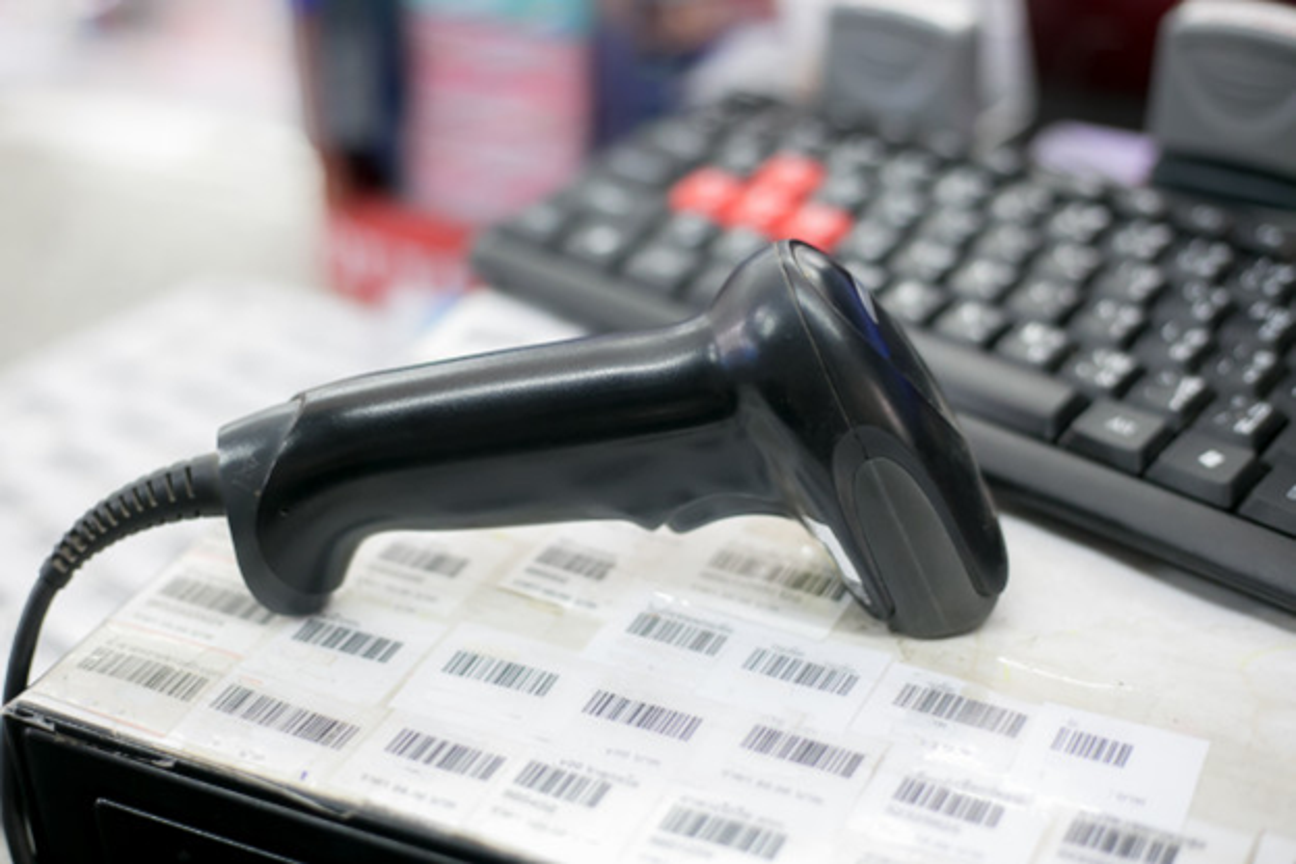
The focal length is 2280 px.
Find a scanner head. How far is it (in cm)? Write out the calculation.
Position in the image: (862, 441)
Edges: (759, 258), (970, 628)
Span in pixels = sqrt((970 - 759)**2 + (628 - 258)**2) = 426 px
Real span ~ 8.5 cm
Distance = focal length * real span / span in pixels = 2280 * 8.5 / 426 = 45.5 cm
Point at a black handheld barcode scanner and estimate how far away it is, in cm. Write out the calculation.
Position in the image: (642, 449)
Edges: (219, 468), (960, 437)
Span in pixels = sqrt((960 - 219)**2 + (468 - 437)**2) = 742 px
Real span ~ 15.0 cm
Distance = focal length * real span / span in pixels = 2280 * 15.0 / 742 = 46.1 cm
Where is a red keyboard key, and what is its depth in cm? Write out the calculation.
Position in the image: (817, 225)
Edges: (777, 229), (852, 223)
Span in pixels = sqrt((852 - 777)**2 + (229 - 223)**2) = 75 px
Real span ~ 1.9 cm
Distance = focal length * real span / span in pixels = 2280 * 1.9 / 75 = 57.8 cm
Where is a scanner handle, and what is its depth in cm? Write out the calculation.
Position in the image: (487, 451)
Edges: (229, 497), (736, 410)
Span in pixels = sqrt((736 - 229)**2 + (497 - 410)**2) = 514 px
Real span ~ 10.5 cm
Distance = focal length * real span / span in pixels = 2280 * 10.5 / 514 = 46.6 cm
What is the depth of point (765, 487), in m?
0.468
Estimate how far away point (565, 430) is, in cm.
46.0
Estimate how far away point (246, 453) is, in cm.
46.7
